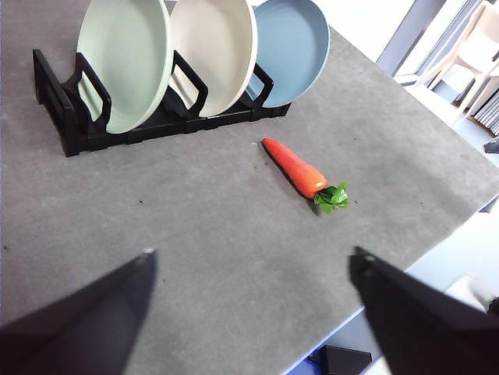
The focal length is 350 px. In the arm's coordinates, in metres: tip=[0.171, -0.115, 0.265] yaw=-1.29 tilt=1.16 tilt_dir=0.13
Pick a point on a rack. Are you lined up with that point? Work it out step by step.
Rack: at (82, 134)
Going straight down, the gripper lands: below the image
Offset right in the image ≈ -0.157 m
Offset up in the image ≈ 0.304 m
Image right, in the arm's axes = (cos(yaw), sin(yaw)) = (cos(-1.29), sin(-1.29)) = (0.277, -0.961)
Image up, in the arm's axes = (-sin(yaw), cos(yaw)) = (0.961, 0.277)
Move = offset right · image right + offset up · image up = -0.157 · (0.277, -0.961) + 0.304 · (0.961, 0.277) = (0.249, 0.235) m
Target = tip + move = (0.171, -0.115) + (0.249, 0.235) = (0.420, 0.120) m
Length of the move = √(0.249² + 0.235²) = 0.342 m
Lined up (within 0.02 m)? 0.342 ≥ 0.02, so no
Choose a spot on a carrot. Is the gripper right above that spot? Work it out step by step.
Carrot: at (307, 179)
Going straight down, the gripper lands: below the image
Offset right in the image ≈ 0.161 m
Offset up in the image ≈ 0.325 m
Image right, in the arm's axes = (cos(yaw), sin(yaw)) = (cos(-1.29), sin(-1.29)) = (0.277, -0.961)
Image up, in the arm's axes = (-sin(yaw), cos(yaw)) = (0.961, 0.277)
Move = offset right · image right + offset up · image up = 0.161 · (0.277, -0.961) + 0.325 · (0.961, 0.277) = (0.357, -0.065) m
Target = tip + move = (0.171, -0.115) + (0.357, -0.065) = (0.528, -0.180) m
Length of the move = √(0.357² + (-0.065)²) = 0.363 m
Lined up (within 0.02 m)? 0.363 ≥ 0.02, so no
